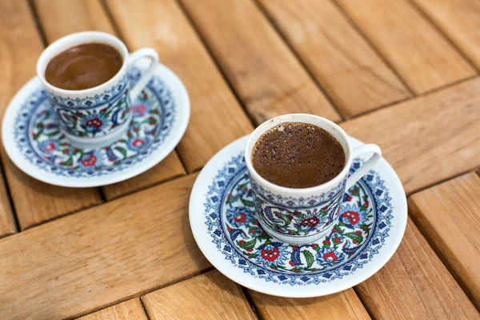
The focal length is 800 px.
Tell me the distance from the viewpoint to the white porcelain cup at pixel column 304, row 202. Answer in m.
0.410
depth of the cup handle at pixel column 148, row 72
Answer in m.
0.518
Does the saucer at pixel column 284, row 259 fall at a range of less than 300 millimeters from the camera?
No.
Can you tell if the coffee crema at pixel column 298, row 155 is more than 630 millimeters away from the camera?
No.
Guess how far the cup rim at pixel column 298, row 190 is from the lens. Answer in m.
0.405
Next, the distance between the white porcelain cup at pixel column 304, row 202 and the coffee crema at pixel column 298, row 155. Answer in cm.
3.0
